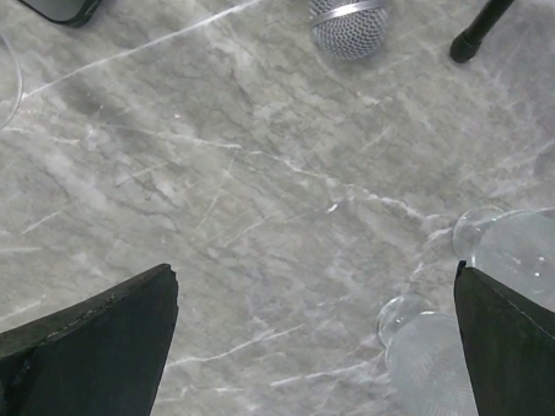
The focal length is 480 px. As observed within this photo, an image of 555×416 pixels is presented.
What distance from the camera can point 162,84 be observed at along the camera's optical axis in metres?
0.334

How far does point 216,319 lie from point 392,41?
0.246 meters

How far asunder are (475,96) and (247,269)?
0.720ft

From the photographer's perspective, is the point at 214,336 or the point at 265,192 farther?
the point at 214,336

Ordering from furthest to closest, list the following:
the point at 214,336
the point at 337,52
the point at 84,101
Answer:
the point at 214,336 → the point at 84,101 → the point at 337,52

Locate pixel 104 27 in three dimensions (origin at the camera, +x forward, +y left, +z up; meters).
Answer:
(0.322, 0.109, 0.115)

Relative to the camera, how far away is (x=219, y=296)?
0.375 metres

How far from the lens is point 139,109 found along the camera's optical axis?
33.7cm

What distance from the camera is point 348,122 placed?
13.88 inches

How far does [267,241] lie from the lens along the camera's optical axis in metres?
0.369

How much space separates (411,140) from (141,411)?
29.1 centimetres

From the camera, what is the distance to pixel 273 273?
1.232ft

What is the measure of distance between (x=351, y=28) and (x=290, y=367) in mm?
265

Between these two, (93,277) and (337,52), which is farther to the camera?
(93,277)

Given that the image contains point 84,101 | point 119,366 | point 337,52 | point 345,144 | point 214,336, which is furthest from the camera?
point 214,336

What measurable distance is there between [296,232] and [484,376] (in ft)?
0.853

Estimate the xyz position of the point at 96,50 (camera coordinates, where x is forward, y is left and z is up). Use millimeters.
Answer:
(325, 115, 101)

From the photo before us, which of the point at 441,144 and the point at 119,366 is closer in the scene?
the point at 119,366

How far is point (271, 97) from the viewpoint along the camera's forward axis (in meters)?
0.343

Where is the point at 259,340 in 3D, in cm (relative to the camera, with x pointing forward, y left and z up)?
(38.8, 1.4, -10.6)

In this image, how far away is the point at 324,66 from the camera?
0.341 meters

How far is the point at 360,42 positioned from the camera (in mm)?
299

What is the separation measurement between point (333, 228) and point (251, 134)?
95 mm
